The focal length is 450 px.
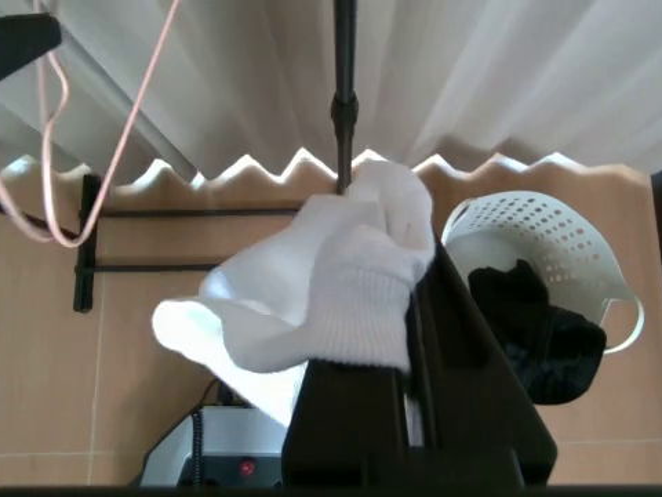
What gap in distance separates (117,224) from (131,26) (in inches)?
30.47

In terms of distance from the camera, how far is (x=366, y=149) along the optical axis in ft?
4.468

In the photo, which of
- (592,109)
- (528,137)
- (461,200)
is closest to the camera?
(592,109)

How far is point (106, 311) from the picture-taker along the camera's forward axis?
1.337 meters

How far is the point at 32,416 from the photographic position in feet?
4.227

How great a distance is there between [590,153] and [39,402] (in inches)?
68.63

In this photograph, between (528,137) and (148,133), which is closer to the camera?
(148,133)

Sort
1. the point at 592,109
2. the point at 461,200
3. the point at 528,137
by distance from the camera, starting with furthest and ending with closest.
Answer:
the point at 461,200, the point at 528,137, the point at 592,109

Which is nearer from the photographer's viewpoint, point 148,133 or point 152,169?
point 148,133

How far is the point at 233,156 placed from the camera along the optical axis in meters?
1.321

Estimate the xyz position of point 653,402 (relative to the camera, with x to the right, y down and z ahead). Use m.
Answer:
(0.955, 0.456, 1.254)

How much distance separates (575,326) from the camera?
0.939 m

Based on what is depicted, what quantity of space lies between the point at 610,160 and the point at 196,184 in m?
1.270

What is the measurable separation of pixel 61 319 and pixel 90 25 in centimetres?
93.9

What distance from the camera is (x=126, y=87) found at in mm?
850

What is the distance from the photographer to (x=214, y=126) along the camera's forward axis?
1126 millimetres

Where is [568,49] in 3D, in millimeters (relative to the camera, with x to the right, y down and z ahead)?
(406, -339, 733)

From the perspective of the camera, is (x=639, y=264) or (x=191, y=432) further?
(x=639, y=264)

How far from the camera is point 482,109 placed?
1018 mm

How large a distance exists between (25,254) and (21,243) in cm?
3.7

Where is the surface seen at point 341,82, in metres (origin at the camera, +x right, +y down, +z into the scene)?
(0.013, -0.174, 0.469)

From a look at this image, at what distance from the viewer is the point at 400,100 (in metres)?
1.000

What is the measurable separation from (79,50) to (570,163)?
133.6 cm
